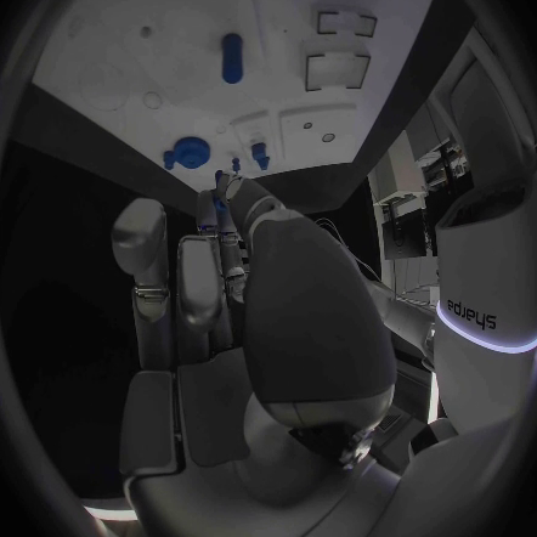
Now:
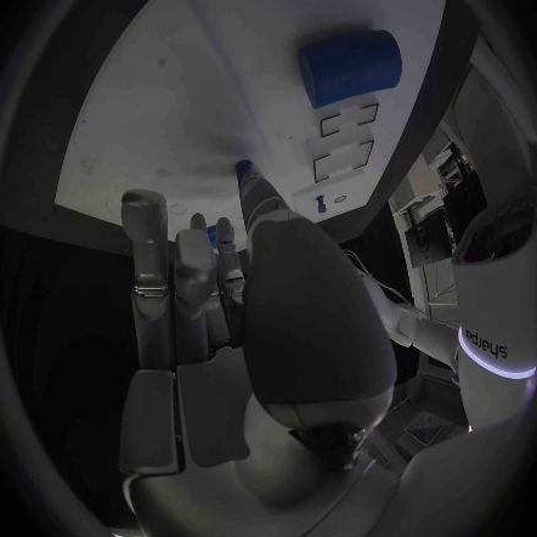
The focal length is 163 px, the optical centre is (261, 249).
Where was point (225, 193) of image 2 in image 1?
[207, 82]
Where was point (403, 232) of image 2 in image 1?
[381, 223]
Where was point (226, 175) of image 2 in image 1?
[213, 51]
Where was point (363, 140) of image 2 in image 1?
[360, 52]
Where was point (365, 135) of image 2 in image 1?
[361, 49]
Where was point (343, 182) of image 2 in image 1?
[333, 113]
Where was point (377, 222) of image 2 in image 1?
[356, 207]
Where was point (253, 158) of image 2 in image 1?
[244, 36]
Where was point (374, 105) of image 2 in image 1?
[373, 18]
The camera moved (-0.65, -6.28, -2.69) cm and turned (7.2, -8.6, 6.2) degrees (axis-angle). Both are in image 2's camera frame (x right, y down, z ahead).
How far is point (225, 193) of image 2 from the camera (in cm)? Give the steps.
In image 1: (207, 82)
Lens distortion: too large to triangulate
Depth ~ 17.7 cm
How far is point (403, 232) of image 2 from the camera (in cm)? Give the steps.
In image 1: (381, 223)
Lens distortion: too large to triangulate
Depth ~ 137.7 cm
